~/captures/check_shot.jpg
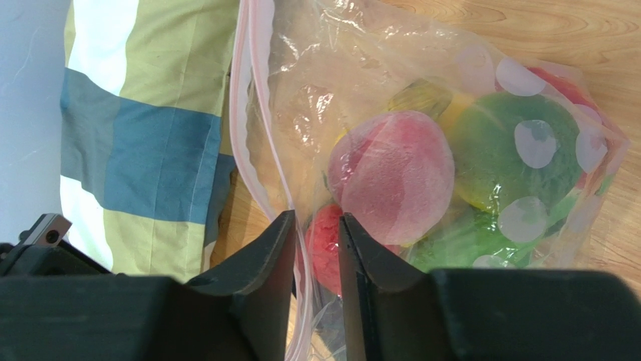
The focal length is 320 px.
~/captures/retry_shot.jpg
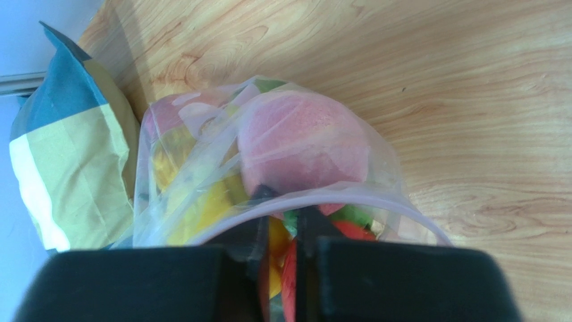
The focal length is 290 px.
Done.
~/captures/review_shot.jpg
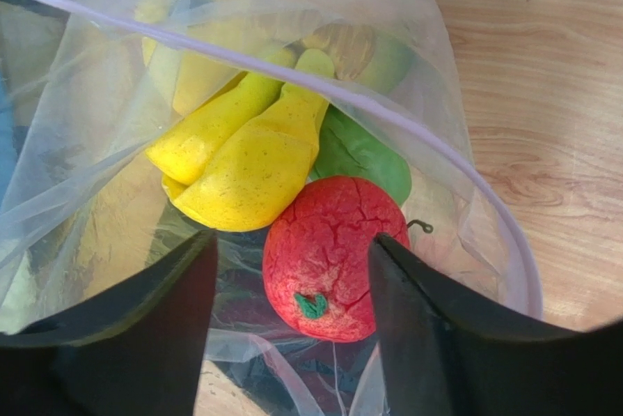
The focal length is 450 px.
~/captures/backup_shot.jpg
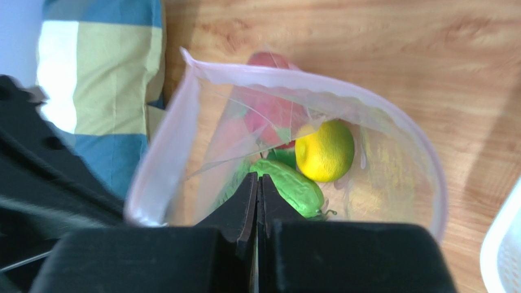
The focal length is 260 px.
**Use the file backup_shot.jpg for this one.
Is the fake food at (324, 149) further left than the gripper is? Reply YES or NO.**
NO

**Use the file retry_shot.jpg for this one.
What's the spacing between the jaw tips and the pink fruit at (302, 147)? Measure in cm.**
Around 2.9 cm to the pink fruit at (302, 147).

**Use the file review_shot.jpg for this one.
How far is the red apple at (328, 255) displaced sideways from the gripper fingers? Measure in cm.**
1.6 cm to the right to line up with the red apple at (328, 255).

